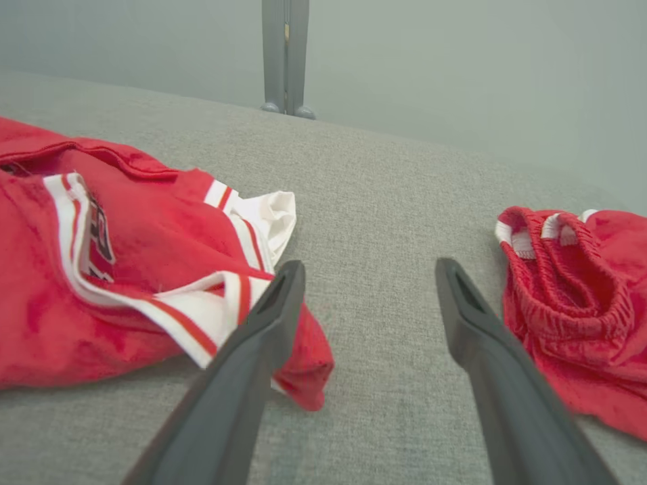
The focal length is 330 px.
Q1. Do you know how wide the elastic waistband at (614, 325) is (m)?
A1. Around 0.051 m across.

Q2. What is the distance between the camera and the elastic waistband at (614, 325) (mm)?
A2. 153 mm from the camera.

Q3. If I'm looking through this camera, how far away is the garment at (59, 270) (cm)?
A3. That's 13.6 cm.

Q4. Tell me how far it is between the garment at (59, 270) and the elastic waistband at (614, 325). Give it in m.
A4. Around 0.248 m, point to point.

